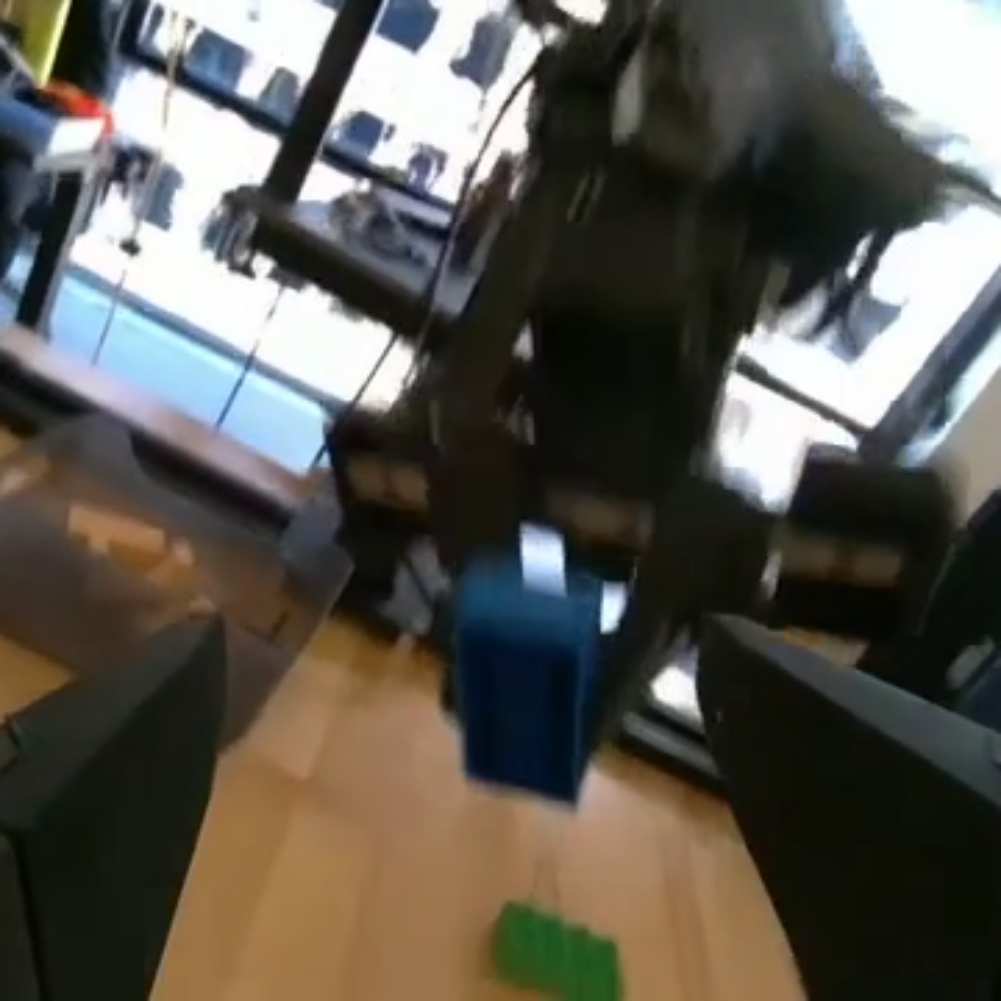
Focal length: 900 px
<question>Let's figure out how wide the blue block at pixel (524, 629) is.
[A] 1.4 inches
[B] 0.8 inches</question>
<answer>[A] 1.4 inches</answer>
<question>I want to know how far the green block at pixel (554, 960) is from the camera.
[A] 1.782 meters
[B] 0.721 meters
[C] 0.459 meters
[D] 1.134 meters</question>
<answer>[C] 0.459 meters</answer>
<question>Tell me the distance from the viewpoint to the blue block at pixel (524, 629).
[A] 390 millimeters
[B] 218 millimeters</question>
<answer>[B] 218 millimeters</answer>
